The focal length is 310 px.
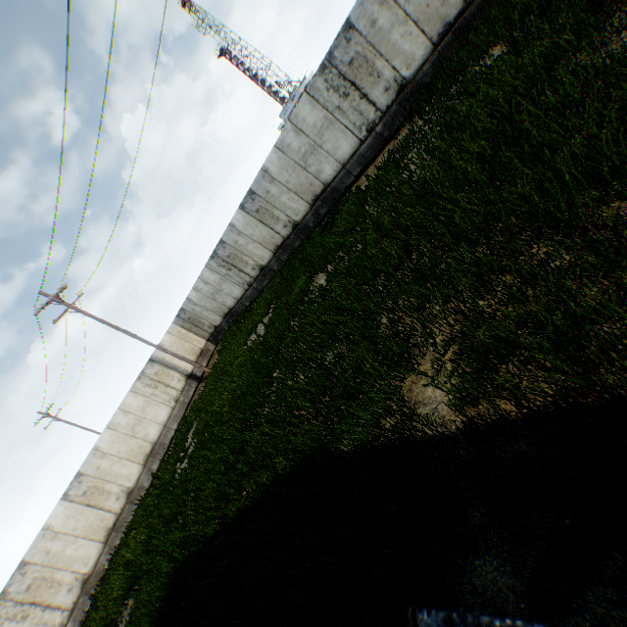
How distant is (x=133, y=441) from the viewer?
60.5 ft

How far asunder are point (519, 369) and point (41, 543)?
68.5 feet

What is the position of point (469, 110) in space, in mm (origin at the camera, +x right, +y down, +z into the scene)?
(3528, -4590, 7078)

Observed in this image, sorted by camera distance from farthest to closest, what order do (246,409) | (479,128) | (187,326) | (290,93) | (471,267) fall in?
(290,93) > (187,326) > (246,409) > (479,128) > (471,267)

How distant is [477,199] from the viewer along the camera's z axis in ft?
18.2

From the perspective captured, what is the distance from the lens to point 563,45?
17.7 ft

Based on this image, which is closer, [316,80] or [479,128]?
[479,128]

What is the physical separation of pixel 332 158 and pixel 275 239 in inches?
205

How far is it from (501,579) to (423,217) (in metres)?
5.94

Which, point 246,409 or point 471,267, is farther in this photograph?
point 246,409

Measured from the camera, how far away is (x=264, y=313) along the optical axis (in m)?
15.4

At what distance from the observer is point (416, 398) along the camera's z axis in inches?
179

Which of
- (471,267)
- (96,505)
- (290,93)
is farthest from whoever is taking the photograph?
(290,93)

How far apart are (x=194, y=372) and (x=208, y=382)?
5666 mm

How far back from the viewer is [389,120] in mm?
12219

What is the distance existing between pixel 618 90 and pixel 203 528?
1070 centimetres

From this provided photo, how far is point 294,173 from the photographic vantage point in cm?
1427

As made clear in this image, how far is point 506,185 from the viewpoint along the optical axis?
4.67m

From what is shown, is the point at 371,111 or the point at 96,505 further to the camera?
the point at 96,505

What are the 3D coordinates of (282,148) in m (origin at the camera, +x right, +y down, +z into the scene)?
(-1.34, -7.15, 13.57)

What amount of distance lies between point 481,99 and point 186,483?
13998 mm

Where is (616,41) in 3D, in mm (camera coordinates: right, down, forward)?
(4681, -4197, 4840)

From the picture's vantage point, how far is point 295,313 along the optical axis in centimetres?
1039
